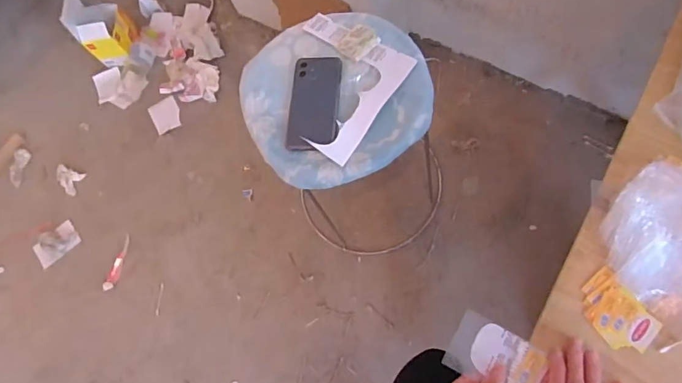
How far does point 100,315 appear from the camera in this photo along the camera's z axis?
1.125 meters

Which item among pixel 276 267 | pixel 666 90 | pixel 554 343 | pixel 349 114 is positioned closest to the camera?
pixel 554 343

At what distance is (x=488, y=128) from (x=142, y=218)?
0.900m

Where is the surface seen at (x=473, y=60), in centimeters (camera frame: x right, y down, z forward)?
(35.0, -34.6, 115.5)

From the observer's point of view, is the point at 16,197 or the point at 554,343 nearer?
the point at 554,343

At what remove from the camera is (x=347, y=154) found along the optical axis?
0.676m

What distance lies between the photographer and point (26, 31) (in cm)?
151.7

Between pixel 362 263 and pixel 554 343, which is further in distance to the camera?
pixel 362 263

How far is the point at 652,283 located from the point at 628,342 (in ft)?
0.228

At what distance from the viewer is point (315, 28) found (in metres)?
0.767

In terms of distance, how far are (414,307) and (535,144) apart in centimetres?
50.5

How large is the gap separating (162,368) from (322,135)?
70.4 centimetres

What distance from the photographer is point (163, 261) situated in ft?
3.742

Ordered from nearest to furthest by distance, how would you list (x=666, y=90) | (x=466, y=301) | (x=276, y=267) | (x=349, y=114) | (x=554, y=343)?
(x=554, y=343) → (x=666, y=90) → (x=349, y=114) → (x=466, y=301) → (x=276, y=267)

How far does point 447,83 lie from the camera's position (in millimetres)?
1159

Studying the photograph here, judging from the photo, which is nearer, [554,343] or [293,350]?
[554,343]

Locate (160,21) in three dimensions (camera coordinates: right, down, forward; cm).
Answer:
(-52.2, -49.9, 138.1)

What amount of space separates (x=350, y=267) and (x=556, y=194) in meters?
0.524

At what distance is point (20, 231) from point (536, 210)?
1296 millimetres

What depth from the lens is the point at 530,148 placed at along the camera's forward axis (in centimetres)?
109.7

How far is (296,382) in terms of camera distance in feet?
3.265

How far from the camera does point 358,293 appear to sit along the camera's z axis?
1037 millimetres

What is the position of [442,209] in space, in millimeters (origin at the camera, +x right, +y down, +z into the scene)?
(245, 42, 1070)
